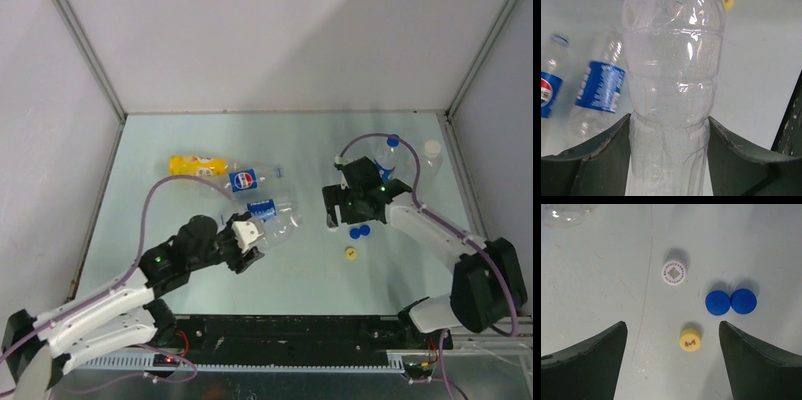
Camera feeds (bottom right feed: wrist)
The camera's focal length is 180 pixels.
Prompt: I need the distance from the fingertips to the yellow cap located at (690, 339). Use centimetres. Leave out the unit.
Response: 9.6

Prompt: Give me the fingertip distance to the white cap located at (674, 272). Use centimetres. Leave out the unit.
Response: 8.0

